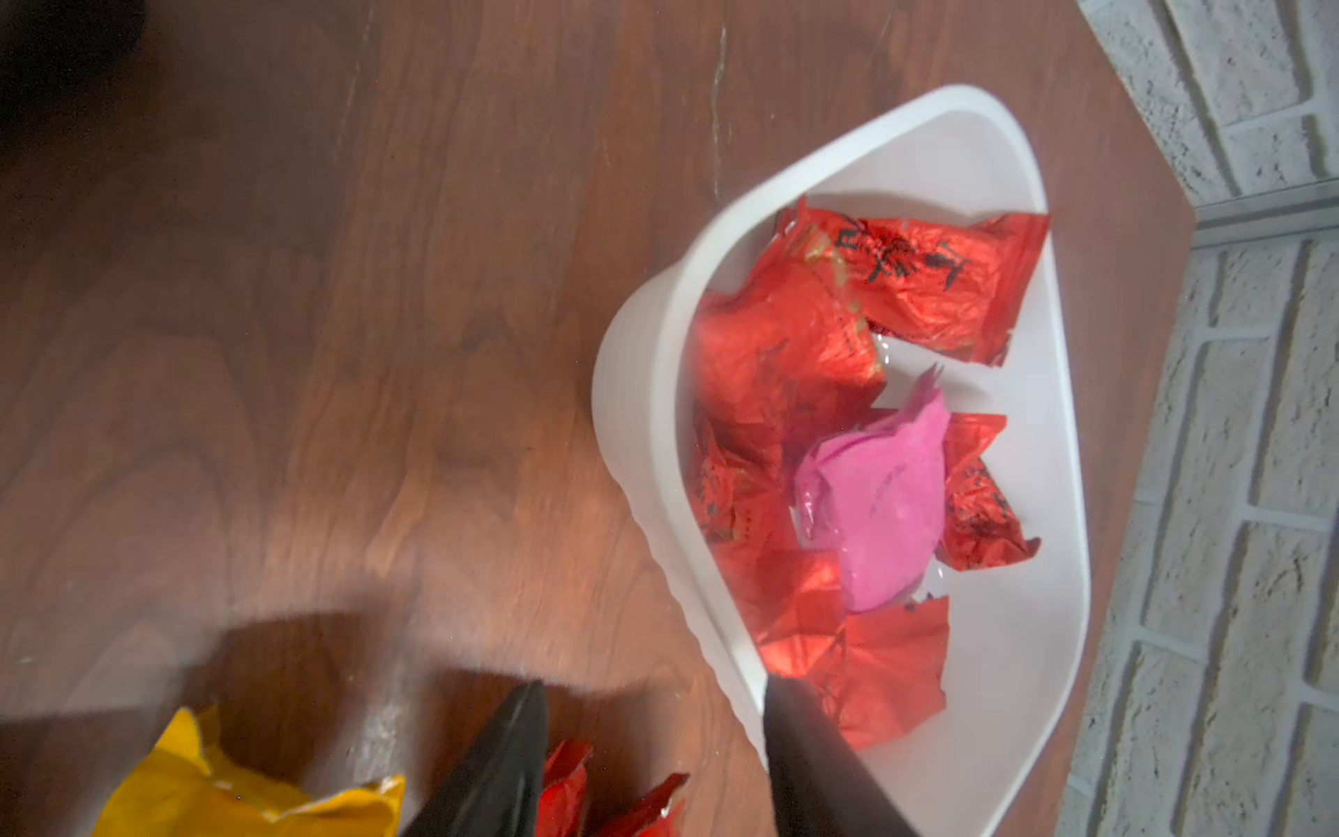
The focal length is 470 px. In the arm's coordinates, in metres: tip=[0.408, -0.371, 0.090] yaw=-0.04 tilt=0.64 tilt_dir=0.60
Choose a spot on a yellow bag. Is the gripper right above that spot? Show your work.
Yellow bag: pixel (188, 794)
Going straight down, the gripper lands at: (551, 573)
Offset right in the picture ≈ -0.085 m
Offset up in the picture ≈ -0.021 m
Picture right, in the arm's axes = (cos(yaw), sin(yaw)) = (cos(-0.04), sin(-0.04)) = (0.999, -0.040)
Picture up, in the arm's axes = (-sin(yaw), cos(yaw)) = (0.040, 0.999)
Move = offset right × picture right + offset up × picture up = -0.085 × (0.999, -0.040) + (-0.021) × (0.040, 0.999) = (-0.086, -0.018) m
Target = tip + move = (0.408, -0.371) + (-0.086, -0.018) = (0.322, -0.389) m
Length of the move = √((-0.086)² + (-0.018)²) = 0.088 m
Lined up (within 0.02 m)? 0.088 ≥ 0.02, so no
